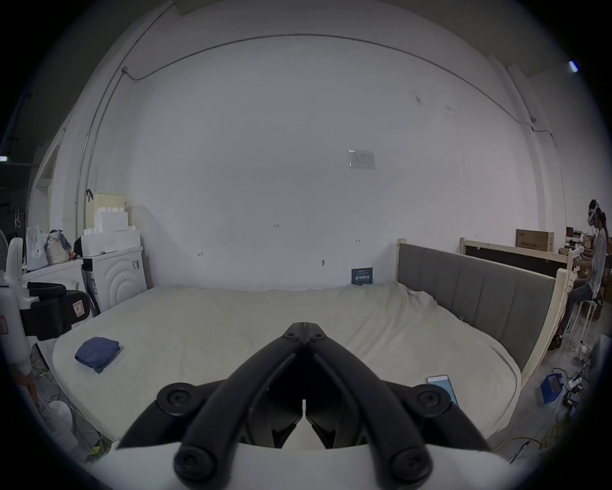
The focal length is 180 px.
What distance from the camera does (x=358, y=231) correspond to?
135.1cm

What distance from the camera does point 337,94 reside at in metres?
1.22

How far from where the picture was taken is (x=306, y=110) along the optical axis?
48.46 inches

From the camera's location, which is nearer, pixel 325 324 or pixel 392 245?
pixel 325 324

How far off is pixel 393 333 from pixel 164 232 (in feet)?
5.91

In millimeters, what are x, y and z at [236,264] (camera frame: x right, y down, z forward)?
(-534, 145, 1330)

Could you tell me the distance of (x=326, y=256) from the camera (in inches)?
53.40

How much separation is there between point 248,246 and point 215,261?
0.31 meters

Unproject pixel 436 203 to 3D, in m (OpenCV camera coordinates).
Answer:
(1.191, -0.381, 1.349)

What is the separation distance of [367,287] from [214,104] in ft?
6.67

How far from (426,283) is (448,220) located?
35.98 inches

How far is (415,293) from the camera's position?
920 mm

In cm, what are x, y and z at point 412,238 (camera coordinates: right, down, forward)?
(90.6, -6.2, 136.9)

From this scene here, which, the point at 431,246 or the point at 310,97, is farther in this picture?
the point at 431,246

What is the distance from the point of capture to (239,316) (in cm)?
84.3

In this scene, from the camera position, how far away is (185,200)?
1.27 metres

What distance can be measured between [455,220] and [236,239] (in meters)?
1.99

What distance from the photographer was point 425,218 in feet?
4.46

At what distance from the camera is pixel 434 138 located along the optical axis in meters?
1.29

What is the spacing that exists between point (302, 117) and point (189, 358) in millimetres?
1682

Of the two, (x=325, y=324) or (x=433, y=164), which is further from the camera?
(x=433, y=164)
